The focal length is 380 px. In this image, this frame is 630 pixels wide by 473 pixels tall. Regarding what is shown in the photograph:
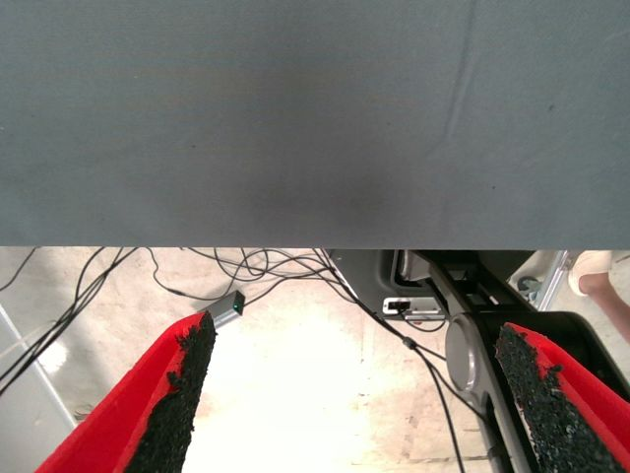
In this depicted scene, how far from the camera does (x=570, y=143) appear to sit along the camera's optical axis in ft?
0.64

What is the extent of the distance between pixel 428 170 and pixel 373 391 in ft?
5.98

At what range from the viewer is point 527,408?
0.284ft

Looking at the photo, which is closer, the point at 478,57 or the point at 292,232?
the point at 478,57

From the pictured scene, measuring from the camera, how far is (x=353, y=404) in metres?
1.90

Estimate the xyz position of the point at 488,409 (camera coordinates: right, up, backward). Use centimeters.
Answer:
(21.2, -21.5, -48.1)

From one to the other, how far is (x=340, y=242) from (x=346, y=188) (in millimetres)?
36

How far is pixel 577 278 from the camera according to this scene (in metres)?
1.37

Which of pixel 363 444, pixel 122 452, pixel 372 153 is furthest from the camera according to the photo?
pixel 363 444

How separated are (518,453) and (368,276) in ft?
1.99

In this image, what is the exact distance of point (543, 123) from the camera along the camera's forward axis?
0.619 ft

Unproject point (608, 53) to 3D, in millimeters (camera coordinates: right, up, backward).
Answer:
(131, 85, -172)

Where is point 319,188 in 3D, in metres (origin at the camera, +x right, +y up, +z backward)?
(-0.001, 0.028, -0.207)

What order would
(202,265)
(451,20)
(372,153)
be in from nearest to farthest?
(451,20)
(372,153)
(202,265)

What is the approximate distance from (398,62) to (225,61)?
77 millimetres

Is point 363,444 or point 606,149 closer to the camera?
point 606,149

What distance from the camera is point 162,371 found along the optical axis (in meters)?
0.07

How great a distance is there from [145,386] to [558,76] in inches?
8.13

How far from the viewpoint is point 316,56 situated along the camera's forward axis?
170 millimetres

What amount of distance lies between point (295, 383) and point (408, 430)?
28.55 inches

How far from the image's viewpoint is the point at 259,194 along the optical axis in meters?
0.21

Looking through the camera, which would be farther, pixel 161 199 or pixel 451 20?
pixel 161 199

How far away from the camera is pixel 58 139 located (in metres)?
0.19
